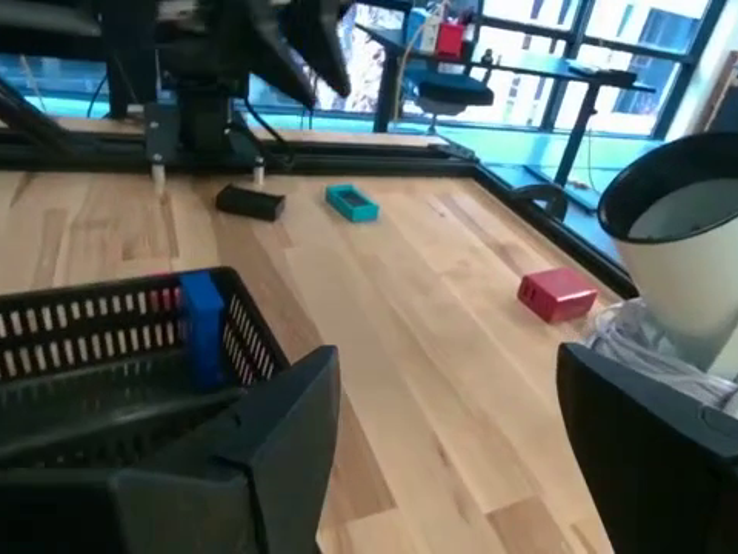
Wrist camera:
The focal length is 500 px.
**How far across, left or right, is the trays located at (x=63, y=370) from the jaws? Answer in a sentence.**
The horizontal offset in the image from the tool tip to the trays located at (x=63, y=370) is 8.4 inches to the left.

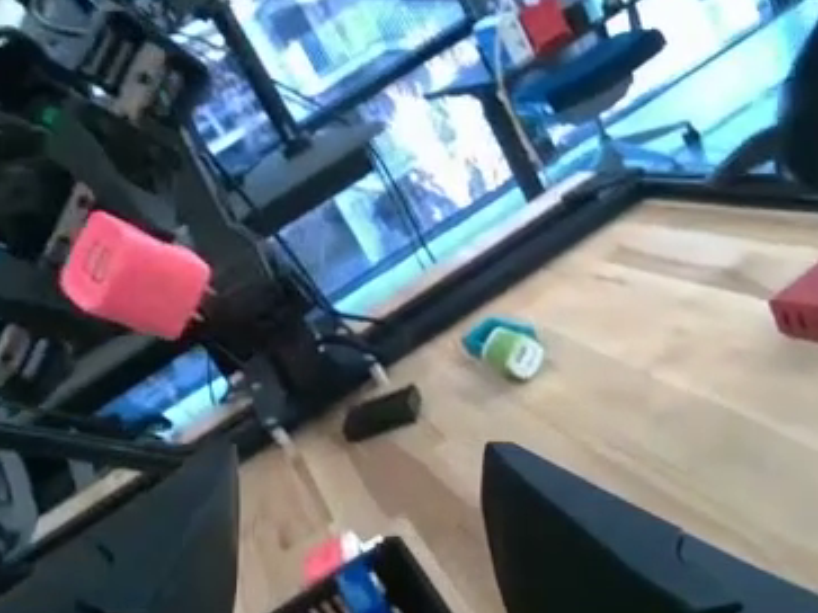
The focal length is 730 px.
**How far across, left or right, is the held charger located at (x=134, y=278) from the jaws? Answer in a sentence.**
The horizontal offset in the image from the tool tip to the held charger located at (x=134, y=278) is 2.8 inches to the left.

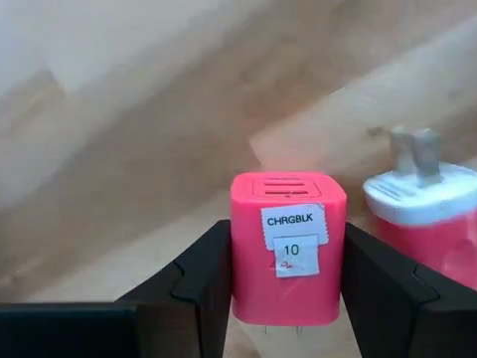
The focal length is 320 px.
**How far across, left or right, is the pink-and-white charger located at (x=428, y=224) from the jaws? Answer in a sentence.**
The horizontal offset in the image from the tool tip to the pink-and-white charger located at (x=428, y=224) is 1.7 inches to the right.

